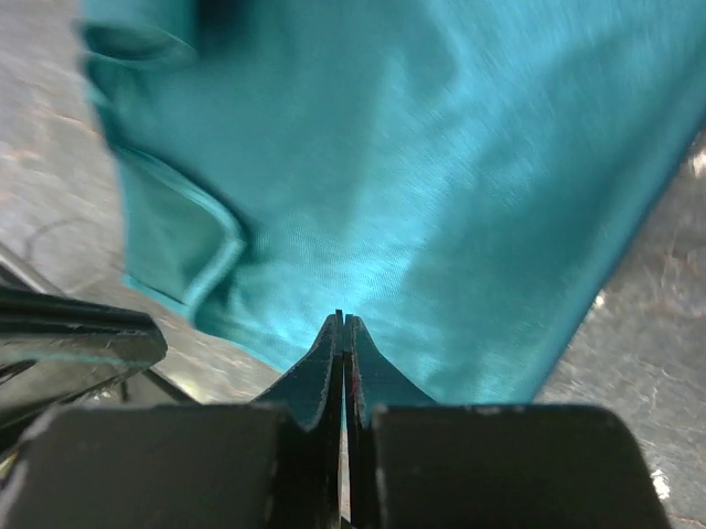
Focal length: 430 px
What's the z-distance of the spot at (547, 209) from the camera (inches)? 5.2 inches
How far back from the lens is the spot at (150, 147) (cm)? 21.9 centimeters
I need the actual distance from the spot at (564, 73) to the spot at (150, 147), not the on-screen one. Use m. 0.191 meters
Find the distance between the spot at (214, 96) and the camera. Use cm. 18.2 centimeters
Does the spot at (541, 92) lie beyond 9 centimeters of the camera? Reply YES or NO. YES
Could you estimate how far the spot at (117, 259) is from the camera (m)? 0.294 meters
